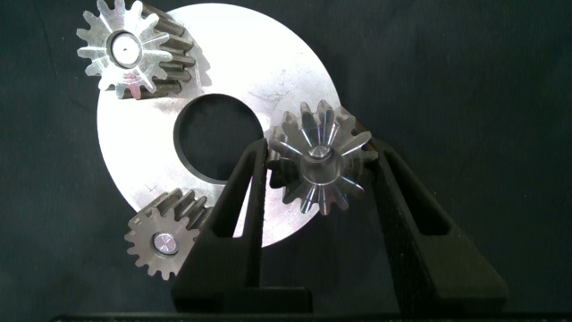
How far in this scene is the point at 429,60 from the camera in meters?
0.147

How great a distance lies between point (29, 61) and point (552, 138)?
287mm

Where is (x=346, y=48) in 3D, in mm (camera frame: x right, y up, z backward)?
(29, 58, -148)

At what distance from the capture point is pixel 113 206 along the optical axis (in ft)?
0.587

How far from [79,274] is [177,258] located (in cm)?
9.9

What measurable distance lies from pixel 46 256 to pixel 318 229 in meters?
0.181

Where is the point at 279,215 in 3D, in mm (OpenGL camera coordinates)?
(-6, -31, -170)

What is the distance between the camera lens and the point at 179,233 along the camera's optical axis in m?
0.145

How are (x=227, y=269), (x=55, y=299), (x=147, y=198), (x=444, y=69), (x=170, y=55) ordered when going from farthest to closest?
(x=55, y=299) > (x=147, y=198) > (x=444, y=69) > (x=170, y=55) > (x=227, y=269)

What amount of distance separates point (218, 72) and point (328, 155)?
82mm

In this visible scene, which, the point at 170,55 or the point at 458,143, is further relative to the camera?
the point at 458,143

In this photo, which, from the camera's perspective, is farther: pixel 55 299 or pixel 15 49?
pixel 55 299

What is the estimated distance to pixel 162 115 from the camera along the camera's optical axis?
0.158 metres

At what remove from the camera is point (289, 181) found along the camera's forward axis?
112 mm

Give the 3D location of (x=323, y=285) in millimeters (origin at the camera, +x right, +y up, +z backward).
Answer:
(21, -80, -187)

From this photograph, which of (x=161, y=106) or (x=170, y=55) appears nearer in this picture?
(x=170, y=55)

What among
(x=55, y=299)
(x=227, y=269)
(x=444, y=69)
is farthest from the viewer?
(x=55, y=299)

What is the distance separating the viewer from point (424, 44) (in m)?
0.146

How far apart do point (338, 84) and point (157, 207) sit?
11.2 cm

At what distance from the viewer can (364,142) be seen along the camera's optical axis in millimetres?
106

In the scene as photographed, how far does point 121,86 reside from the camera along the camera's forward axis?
0.123 metres

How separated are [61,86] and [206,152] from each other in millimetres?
88

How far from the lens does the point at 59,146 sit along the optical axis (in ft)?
0.558
